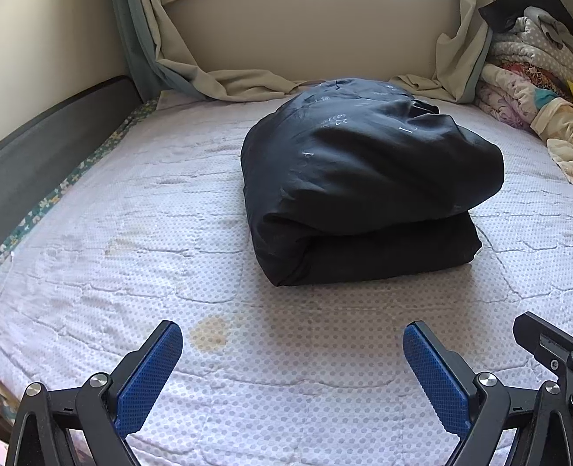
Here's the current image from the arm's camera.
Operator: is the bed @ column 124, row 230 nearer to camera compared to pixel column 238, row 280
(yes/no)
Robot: no
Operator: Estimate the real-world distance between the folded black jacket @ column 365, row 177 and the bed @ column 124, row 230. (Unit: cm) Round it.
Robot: It's about 37 cm.
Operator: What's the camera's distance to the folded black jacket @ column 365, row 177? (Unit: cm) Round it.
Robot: The folded black jacket @ column 365, row 177 sits about 21 cm away.
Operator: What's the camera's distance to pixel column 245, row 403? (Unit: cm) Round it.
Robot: Depth: 20 cm.
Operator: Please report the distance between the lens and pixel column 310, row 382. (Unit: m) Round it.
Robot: It's about 0.21 m away.
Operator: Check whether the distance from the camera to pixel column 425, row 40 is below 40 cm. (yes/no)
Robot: no
